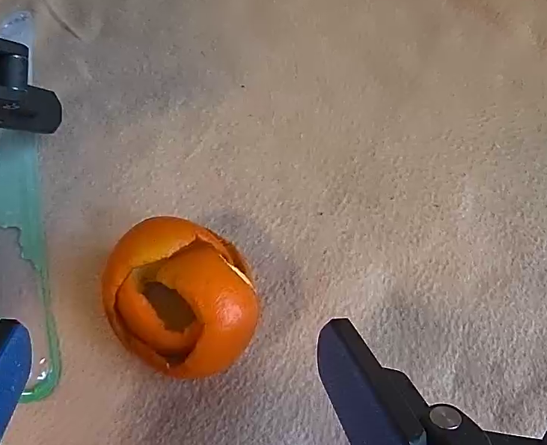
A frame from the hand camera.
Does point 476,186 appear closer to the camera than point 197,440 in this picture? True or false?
False.
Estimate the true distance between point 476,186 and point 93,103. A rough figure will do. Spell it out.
Seventeen centimetres.
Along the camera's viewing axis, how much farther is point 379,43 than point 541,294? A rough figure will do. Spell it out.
Six centimetres.
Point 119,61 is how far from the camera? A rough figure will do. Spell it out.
Twenty-one centimetres.
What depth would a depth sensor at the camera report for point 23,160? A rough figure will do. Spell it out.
Eighteen centimetres.
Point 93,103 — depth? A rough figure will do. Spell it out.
Twenty centimetres.
